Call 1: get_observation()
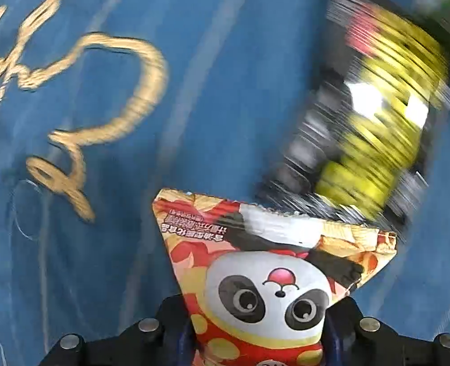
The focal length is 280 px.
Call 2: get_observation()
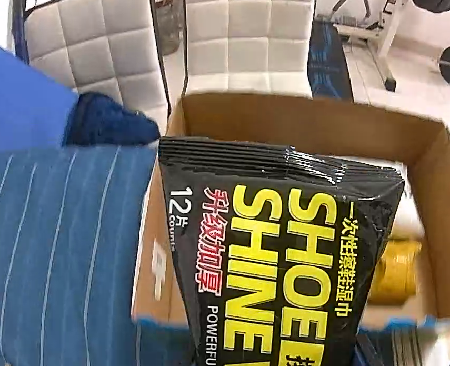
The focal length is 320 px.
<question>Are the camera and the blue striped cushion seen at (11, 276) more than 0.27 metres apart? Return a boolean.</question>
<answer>True</answer>
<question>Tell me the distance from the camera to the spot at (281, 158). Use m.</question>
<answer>0.10 metres.</answer>
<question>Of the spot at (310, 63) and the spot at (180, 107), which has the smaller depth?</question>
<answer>The spot at (180, 107).</answer>
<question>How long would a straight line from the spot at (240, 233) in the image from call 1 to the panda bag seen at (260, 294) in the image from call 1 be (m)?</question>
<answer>0.02 metres.</answer>
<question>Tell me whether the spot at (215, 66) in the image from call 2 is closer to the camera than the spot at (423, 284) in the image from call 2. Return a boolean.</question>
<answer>False</answer>
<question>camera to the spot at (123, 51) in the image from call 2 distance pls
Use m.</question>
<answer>0.96 metres.</answer>
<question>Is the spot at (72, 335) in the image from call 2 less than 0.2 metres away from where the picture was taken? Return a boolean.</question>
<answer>False</answer>
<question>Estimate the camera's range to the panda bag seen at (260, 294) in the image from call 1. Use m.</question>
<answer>0.08 metres.</answer>
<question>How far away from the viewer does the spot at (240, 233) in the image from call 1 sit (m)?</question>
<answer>0.08 metres.</answer>
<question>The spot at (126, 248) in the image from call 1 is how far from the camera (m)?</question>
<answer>0.16 metres.</answer>
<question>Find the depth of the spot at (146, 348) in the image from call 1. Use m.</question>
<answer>0.07 metres.</answer>
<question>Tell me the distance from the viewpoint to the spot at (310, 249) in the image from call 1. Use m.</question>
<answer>0.08 metres.</answer>
